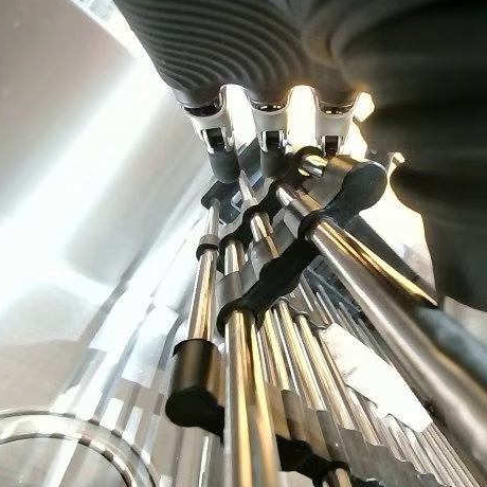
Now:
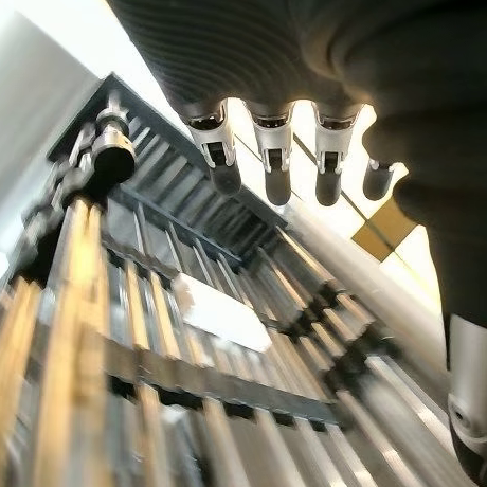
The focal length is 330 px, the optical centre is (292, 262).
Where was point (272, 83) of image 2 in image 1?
on the gripper
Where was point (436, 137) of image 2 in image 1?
on the gripper
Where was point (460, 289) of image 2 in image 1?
on the gripper
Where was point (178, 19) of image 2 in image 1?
on the gripper
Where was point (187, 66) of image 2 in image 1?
on the gripper
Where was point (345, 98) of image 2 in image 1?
on the gripper
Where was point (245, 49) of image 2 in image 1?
on the gripper
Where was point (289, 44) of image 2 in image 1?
on the gripper
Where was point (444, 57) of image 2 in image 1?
on the gripper
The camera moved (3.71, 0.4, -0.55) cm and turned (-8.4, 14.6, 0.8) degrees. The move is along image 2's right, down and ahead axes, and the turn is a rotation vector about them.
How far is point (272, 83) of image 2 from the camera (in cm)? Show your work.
In image 1: it moves with the camera, so can't triangulate
Depth ≈ 7.2 cm
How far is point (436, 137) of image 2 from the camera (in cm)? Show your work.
In image 1: it moves with the camera, so can't triangulate
Depth ≈ 4.8 cm
